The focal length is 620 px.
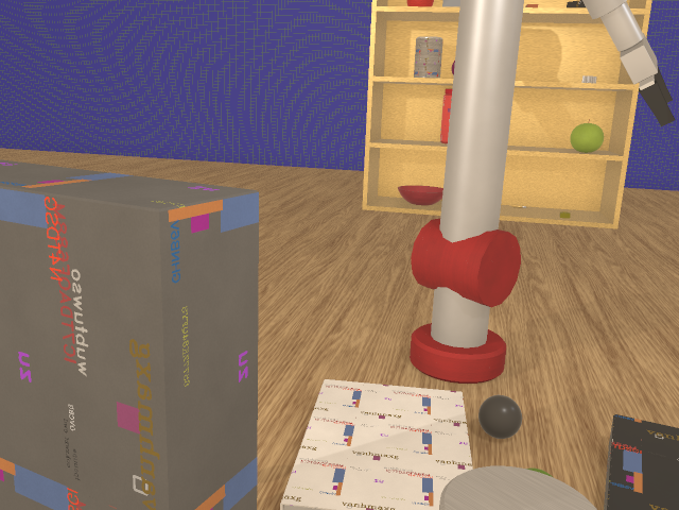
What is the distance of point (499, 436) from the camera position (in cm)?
56.8

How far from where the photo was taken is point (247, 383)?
0.863 ft

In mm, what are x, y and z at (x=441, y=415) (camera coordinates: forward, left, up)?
(577, -95, -150)

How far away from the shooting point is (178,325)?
217 mm

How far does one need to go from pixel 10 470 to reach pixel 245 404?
107 mm

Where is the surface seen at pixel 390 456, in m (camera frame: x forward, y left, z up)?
(0.509, -0.042, -0.165)

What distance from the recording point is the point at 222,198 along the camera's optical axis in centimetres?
22.9

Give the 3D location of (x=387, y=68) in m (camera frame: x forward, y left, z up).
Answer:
(1.843, -0.144, 0.554)

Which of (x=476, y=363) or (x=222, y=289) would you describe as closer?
(x=222, y=289)

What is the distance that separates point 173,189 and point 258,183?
1.989 meters

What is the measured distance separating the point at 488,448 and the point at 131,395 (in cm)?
41.9

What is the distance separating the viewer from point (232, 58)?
8.917ft

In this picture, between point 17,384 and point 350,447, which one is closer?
point 17,384

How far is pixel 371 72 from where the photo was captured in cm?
166.6

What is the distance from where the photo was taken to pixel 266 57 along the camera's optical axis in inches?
105.70

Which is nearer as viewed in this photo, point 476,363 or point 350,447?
point 350,447

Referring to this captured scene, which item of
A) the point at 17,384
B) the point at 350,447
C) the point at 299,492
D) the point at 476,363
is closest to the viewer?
the point at 17,384

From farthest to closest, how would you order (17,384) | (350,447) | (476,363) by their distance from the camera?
(476,363) → (350,447) → (17,384)

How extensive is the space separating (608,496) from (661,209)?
175.9 cm

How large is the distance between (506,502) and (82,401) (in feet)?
0.675

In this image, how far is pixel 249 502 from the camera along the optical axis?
27.9cm

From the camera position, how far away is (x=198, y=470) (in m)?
0.240

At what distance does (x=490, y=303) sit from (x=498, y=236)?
7.5 centimetres
